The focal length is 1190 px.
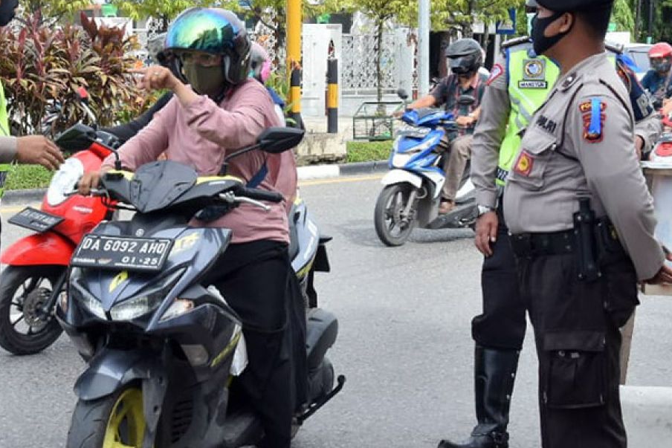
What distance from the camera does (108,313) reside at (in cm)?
351

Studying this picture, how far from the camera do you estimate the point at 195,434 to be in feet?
12.6

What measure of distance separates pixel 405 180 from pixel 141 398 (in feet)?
20.0

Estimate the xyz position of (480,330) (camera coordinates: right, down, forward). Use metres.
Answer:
(0.54, 0.40, 4.44)

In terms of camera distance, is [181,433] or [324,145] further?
[324,145]

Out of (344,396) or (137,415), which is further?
(344,396)

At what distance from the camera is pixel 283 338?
4078 millimetres

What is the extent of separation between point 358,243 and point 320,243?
16.3 feet

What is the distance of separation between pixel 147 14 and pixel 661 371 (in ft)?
61.7

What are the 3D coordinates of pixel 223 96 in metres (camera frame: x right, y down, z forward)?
(-0.39, -0.44, 4.10)

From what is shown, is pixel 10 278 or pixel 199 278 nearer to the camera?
pixel 199 278

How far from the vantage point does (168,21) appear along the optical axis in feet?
77.0

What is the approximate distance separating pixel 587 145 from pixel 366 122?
16.5m

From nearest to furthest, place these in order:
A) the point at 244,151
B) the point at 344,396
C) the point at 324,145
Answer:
1. the point at 244,151
2. the point at 344,396
3. the point at 324,145

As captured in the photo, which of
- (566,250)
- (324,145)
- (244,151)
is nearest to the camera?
(566,250)

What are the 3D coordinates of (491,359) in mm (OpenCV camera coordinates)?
(582, 506, 4446)

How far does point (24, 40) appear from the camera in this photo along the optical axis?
513 inches

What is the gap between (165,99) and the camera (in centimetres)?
575

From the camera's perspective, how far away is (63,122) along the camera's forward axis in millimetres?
13419

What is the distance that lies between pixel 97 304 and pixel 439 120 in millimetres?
6575

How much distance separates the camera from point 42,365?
234 inches

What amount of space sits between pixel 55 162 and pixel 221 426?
1.04 meters

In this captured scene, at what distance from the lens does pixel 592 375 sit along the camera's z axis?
3.27 m
